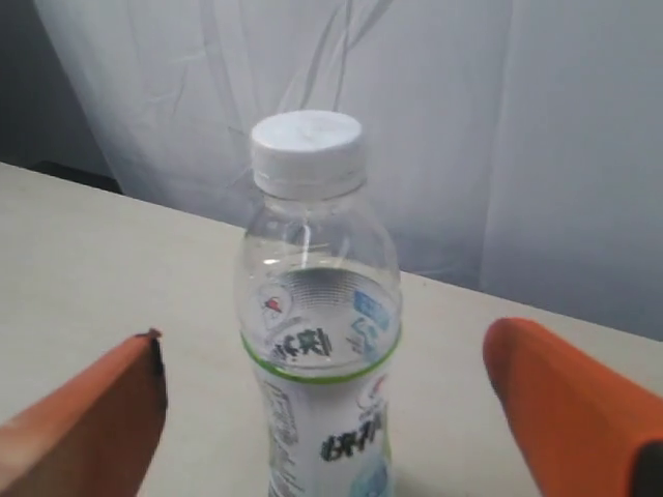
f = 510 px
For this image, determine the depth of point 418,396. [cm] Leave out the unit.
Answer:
38.1
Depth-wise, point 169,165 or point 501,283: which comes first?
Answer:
point 501,283
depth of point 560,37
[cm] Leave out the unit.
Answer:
37.8
